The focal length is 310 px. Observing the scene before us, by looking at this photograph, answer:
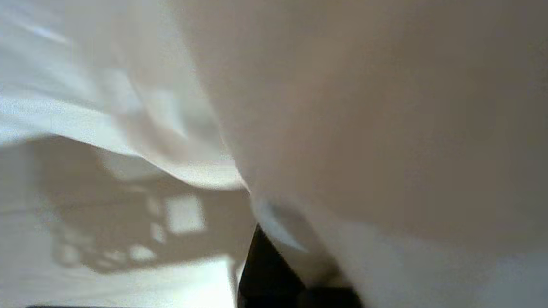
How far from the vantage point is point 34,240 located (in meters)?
0.664

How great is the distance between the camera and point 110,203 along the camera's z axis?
68.2cm

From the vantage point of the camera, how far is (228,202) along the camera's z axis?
709 mm

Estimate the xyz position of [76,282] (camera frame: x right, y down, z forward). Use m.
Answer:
(-0.423, 0.276, 0.673)

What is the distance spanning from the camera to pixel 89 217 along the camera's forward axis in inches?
26.65

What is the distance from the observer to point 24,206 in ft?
2.172

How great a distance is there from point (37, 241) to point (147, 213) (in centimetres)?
22.7

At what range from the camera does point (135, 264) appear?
0.687 meters

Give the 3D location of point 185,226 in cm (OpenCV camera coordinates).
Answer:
(-19.7, 16.1, 69.9)

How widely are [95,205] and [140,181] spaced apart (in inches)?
4.18

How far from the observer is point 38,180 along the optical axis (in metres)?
0.665

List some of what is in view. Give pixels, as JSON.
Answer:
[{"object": "duvet", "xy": [382, 120]}]

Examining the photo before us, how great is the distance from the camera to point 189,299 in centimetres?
70.1

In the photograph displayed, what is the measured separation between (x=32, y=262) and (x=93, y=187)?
19.7cm

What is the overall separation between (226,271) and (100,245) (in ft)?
0.904
